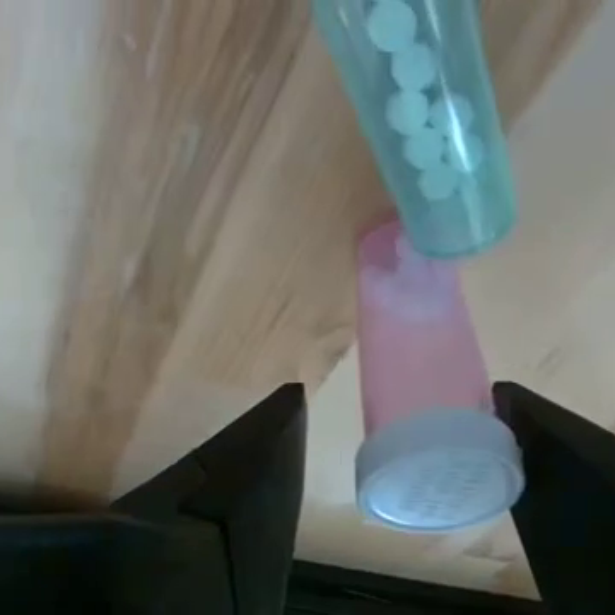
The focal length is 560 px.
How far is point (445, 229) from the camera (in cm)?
10.4
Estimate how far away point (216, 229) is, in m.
0.124
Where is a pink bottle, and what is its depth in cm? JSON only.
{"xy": [419, 369], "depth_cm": 9.3}
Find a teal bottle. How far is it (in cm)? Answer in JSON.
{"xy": [414, 118], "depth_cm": 8.8}
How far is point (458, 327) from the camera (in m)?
0.102
